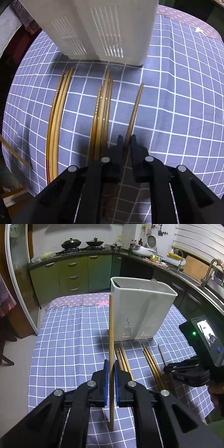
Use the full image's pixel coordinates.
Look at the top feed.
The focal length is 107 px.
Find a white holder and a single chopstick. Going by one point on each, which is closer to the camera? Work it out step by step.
White holder: at (100, 29), depth ≈ 8.1 cm
Single chopstick: at (134, 110), depth ≈ 13.5 cm
Depths: 8.1 < 13.5
Closer: white holder
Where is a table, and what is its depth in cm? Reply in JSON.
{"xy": [186, 103], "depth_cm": 13.3}
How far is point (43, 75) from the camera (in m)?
0.15
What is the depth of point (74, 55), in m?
0.14
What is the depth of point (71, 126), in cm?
13.6
